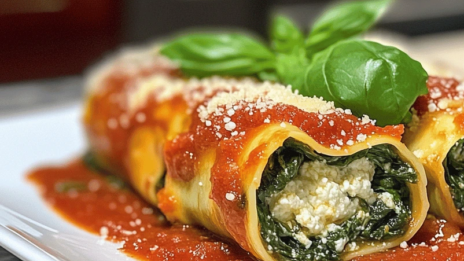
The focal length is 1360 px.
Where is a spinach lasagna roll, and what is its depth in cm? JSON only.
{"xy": [254, 162], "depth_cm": 37.7}
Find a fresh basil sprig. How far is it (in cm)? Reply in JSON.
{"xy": [317, 60], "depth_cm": 40.9}
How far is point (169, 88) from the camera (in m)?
0.457
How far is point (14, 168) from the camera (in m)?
0.484
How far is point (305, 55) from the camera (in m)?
0.435
